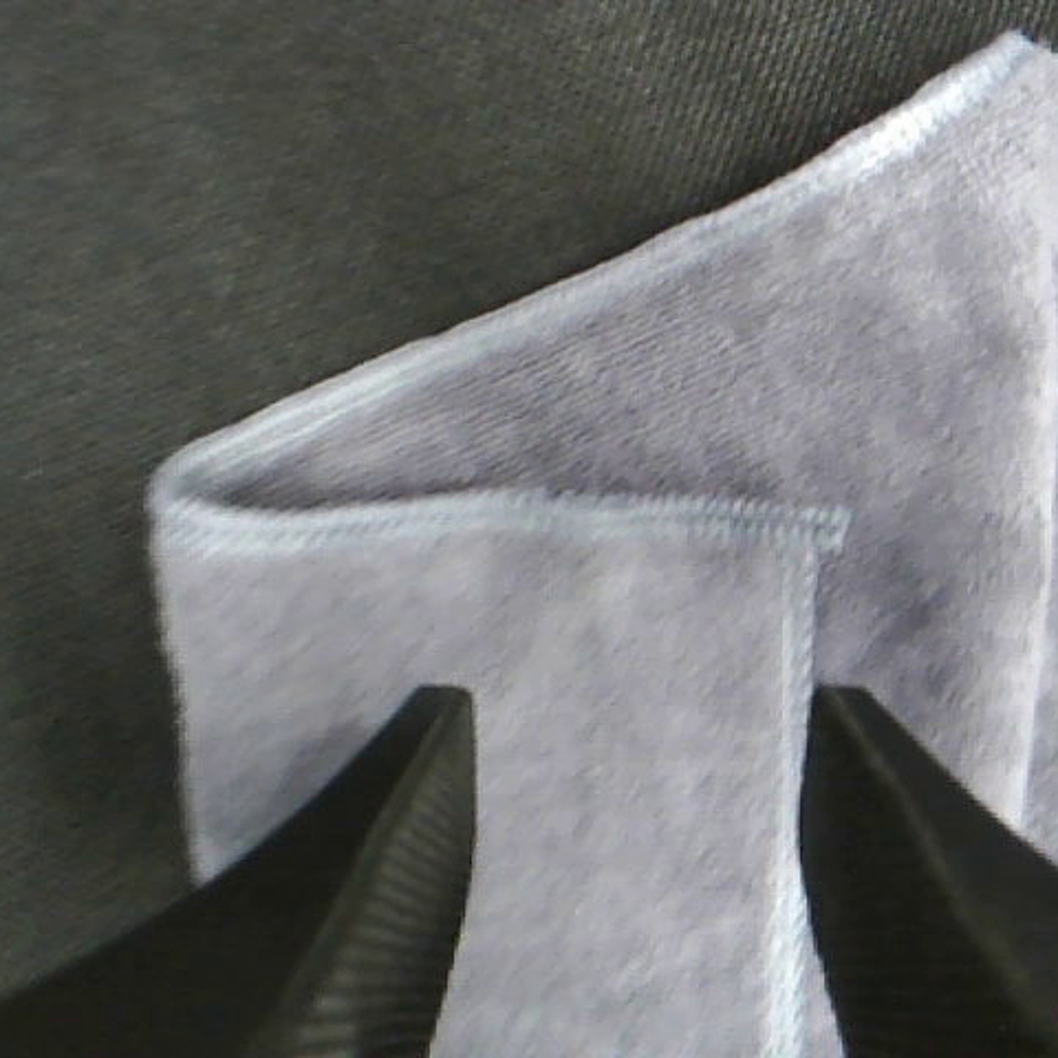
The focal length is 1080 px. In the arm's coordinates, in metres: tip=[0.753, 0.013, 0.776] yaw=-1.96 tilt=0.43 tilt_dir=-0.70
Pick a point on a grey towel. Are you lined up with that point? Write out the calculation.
Grey towel: at (986, 347)
Going straight down, the gripper lands at: (595, 704)
Offset right in the image: about 0.057 m
Offset up in the image: about 0.055 m
Image right, in the arm's axes = (cos(yaw), sin(yaw)) = (cos(-1.96), sin(-1.96)) = (-0.379, -0.925)
Image up, in the arm's axes = (-sin(yaw), cos(yaw)) = (0.925, -0.379)
Move = offset right * image right + offset up * image up = 0.057 * (-0.379, -0.925) + 0.055 * (0.925, -0.379) = (0.029, -0.074) m
Target = tip + move = (0.753, 0.013) + (0.029, -0.074) = (0.782, -0.061) m
Distance to move = sqrt(0.029^2 + (-0.074)^2) = 0.079 m
Lined up (within 0.02 m)? 0.079 >= 0.02, so no
